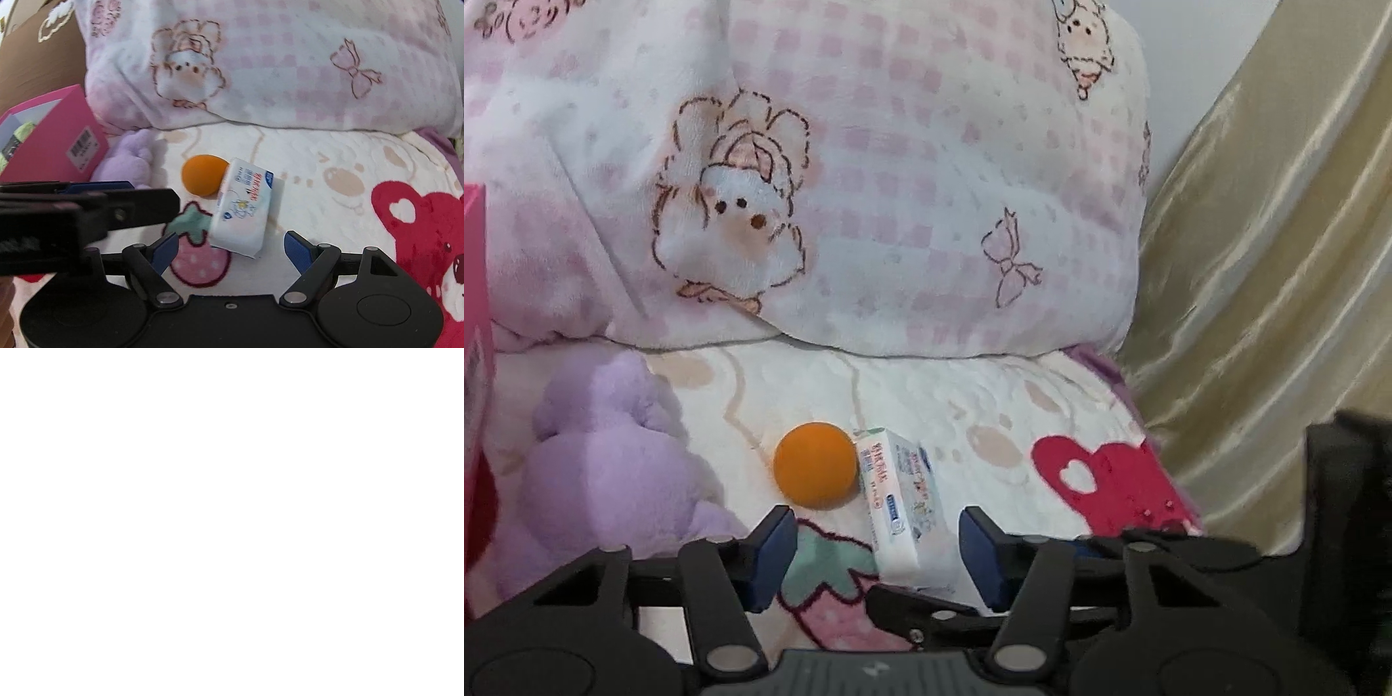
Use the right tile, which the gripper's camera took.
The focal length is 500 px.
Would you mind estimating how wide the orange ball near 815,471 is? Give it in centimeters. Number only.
4.1
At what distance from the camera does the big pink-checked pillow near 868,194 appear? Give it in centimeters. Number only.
27.8
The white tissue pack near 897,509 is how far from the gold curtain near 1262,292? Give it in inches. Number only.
28.7
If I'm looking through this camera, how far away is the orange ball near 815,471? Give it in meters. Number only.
0.221
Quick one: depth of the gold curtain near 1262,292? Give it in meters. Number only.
0.578
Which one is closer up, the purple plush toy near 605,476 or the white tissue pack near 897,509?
purple plush toy
